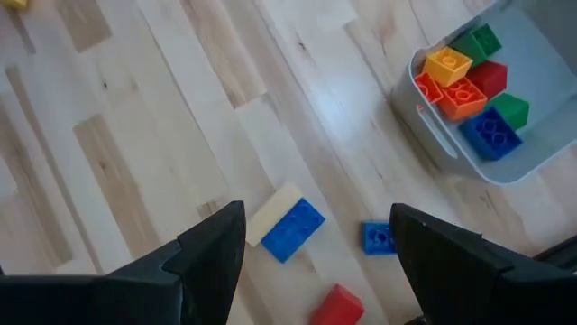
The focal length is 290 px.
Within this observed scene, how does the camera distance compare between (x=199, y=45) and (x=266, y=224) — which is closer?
(x=266, y=224)

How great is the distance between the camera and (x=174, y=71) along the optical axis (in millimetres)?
337

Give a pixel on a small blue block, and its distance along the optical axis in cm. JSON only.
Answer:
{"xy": [379, 236], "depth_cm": 30.0}

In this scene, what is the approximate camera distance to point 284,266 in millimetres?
318

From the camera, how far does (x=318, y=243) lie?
318 mm

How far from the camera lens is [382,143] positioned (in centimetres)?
32.2

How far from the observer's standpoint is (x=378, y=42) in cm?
33.0

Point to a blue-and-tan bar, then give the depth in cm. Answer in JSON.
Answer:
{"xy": [288, 224], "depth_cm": 30.3}

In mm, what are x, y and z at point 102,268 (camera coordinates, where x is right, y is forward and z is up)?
(-215, 326, -117)

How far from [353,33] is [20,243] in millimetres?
450

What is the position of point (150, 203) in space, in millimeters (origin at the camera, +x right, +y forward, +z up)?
(-161, 328, -44)

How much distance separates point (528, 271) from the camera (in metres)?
0.059

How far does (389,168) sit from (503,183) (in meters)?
0.107

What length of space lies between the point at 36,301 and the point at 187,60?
34.3 centimetres

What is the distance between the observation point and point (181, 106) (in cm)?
33.4

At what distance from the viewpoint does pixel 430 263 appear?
0.080 m

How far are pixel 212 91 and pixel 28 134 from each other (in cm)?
22.3

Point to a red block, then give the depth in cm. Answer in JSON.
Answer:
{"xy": [335, 305], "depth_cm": 28.7}

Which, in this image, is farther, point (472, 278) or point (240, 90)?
point (240, 90)

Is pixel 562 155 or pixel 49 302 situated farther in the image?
pixel 562 155
